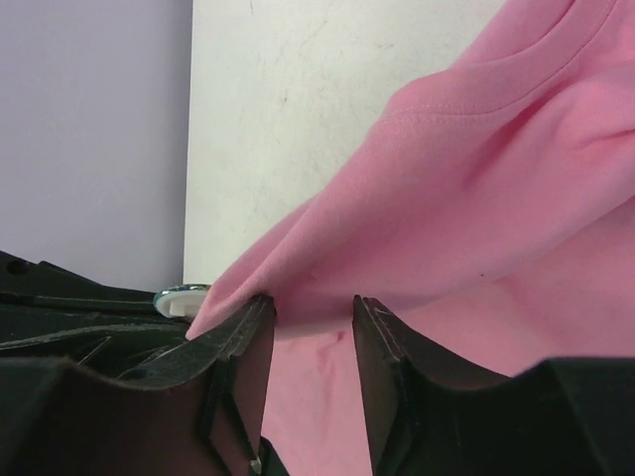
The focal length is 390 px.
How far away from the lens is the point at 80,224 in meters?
0.636

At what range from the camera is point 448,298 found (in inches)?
10.54

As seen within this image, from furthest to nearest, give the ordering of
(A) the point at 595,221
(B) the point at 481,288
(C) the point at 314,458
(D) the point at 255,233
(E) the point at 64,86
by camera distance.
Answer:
1. (E) the point at 64,86
2. (D) the point at 255,233
3. (C) the point at 314,458
4. (B) the point at 481,288
5. (A) the point at 595,221

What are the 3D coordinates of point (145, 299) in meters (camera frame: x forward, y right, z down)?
(0.168, -0.074, 0.028)

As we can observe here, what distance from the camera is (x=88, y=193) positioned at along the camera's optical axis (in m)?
0.627

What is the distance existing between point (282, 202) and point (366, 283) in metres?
0.275

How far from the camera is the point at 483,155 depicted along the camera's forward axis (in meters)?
0.172

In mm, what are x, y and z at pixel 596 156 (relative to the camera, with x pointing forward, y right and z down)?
(170, 124, -35)

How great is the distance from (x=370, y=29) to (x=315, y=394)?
347 mm

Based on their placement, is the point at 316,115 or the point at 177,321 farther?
the point at 316,115

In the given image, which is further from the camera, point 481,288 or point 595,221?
point 481,288

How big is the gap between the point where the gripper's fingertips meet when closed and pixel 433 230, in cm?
6.4

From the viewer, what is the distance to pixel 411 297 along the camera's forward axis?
0.176m

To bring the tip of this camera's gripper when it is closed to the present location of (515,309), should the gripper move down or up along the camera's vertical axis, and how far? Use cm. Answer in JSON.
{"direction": "down", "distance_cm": 2.5}

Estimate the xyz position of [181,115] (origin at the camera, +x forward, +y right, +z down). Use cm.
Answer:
(66.8, -23.1, -20.8)

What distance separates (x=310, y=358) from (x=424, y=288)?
26.2cm

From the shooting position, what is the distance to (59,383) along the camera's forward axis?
0.031 metres

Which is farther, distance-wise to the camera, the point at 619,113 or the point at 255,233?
the point at 255,233

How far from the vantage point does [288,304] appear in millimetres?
156

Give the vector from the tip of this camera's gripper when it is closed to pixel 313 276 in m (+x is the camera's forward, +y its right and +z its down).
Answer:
(0.004, 0.002, -0.003)

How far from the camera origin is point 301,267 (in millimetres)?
142

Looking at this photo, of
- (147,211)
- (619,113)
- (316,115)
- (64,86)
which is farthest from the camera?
(147,211)

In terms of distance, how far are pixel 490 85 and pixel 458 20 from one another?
12.1cm

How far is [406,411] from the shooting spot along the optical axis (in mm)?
66

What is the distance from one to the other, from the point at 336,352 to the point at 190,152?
43.9 cm

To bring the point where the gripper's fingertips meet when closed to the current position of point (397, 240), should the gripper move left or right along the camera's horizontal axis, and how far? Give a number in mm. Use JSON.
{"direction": "right", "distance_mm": 38}
